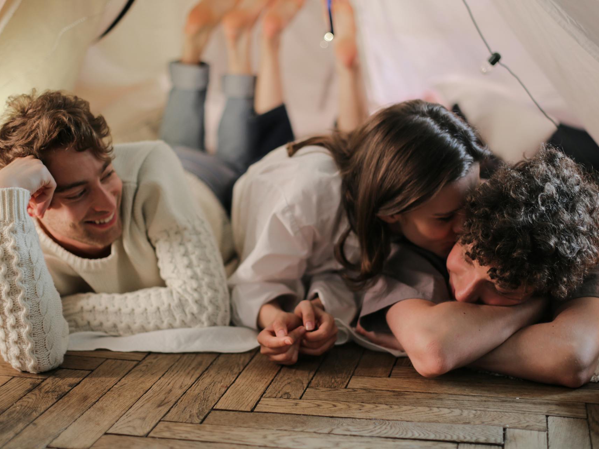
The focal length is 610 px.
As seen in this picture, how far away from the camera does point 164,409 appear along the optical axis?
1016 mm

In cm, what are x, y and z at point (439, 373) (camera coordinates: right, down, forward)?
(24, 26, 105)

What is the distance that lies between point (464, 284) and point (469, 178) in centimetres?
21

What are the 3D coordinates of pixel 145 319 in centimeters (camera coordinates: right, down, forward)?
(-33, 20, 129)

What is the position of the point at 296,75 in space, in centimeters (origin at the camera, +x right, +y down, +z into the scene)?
(-1, -59, 239)

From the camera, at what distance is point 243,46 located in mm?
2095

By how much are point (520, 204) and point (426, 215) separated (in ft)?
0.72

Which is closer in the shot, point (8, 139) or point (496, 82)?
point (8, 139)

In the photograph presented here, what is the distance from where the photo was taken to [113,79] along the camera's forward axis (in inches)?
77.3

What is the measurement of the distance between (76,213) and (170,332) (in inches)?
12.2

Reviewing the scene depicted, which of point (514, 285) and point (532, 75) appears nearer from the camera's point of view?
point (514, 285)

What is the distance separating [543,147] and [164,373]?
2.72ft

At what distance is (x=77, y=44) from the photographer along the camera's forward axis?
1578 mm

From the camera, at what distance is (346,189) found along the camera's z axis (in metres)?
1.32

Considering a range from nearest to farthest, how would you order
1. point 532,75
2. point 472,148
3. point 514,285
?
point 514,285 → point 472,148 → point 532,75

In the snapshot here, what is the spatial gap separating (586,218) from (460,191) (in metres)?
0.23

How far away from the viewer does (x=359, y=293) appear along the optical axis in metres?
1.37

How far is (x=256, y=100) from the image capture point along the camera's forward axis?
207cm

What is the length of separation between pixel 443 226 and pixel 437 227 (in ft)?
0.04

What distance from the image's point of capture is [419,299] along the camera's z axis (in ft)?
3.88

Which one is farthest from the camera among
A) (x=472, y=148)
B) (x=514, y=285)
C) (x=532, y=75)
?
(x=532, y=75)

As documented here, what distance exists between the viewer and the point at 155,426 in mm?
965

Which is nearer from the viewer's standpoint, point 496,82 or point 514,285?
point 514,285
